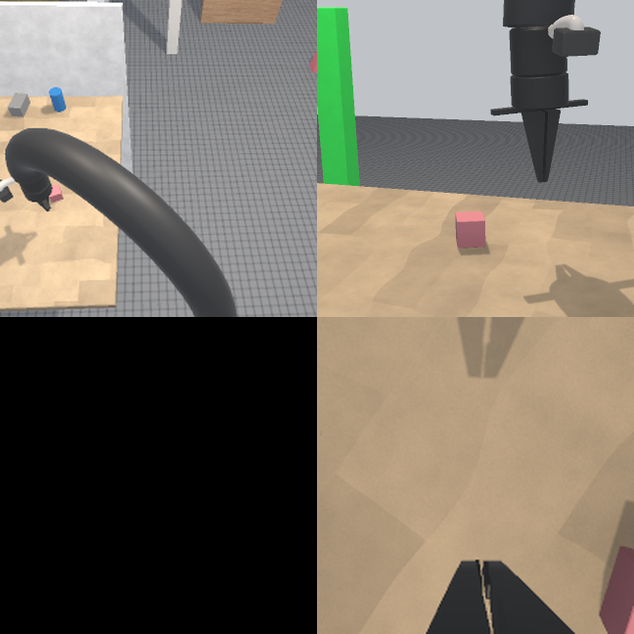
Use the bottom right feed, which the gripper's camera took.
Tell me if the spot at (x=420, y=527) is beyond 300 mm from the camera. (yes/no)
No
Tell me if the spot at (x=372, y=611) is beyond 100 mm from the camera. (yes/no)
Yes
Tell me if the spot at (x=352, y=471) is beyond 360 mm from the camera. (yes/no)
No
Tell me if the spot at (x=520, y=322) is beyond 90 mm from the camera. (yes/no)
Yes
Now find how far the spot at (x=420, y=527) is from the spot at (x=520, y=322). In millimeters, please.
About 95 mm
